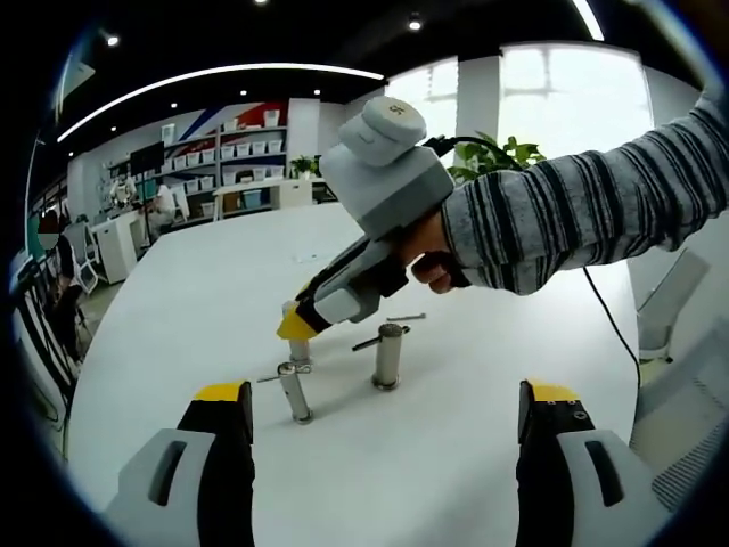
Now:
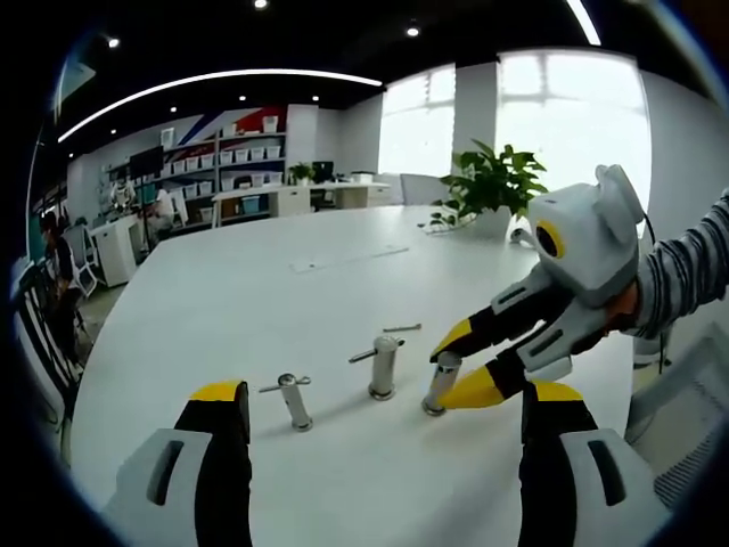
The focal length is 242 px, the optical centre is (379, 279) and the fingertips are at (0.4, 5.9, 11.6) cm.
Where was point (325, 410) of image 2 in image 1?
[326, 402]
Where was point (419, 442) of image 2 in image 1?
[422, 436]
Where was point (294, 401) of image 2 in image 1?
[294, 392]
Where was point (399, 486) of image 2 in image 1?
[402, 481]
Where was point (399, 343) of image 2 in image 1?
[403, 330]
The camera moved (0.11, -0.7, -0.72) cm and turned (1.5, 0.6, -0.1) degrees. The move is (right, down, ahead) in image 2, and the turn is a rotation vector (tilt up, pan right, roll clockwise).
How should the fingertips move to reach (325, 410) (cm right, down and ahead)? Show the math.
In image 1: (326, 402)
Lens distortion: too large to triangulate
Depth by eye ≈ 19.3 cm
Right of the camera ≈ -4.9 cm
Down from the camera ≈ 11.9 cm
Offset = (right, down, depth) - fingertips = (-4.9, 11.9, 19.3) - (0.4, 5.9, 11.6) = (-5.3, 6.0, 7.7) cm
Between the fingers? no
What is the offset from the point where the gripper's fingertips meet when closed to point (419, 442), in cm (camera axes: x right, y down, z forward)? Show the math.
In image 1: (422, 436)
Lens distortion: too large to triangulate
Depth by eye ≈ 16.7 cm
Right of the camera ≈ 3.4 cm
Down from the camera ≈ 13.6 cm
Offset = (right, down, depth) - fingertips = (3.4, 13.6, 16.7) - (0.4, 5.9, 11.6) = (3.0, 7.7, 5.1) cm
Between the fingers? no
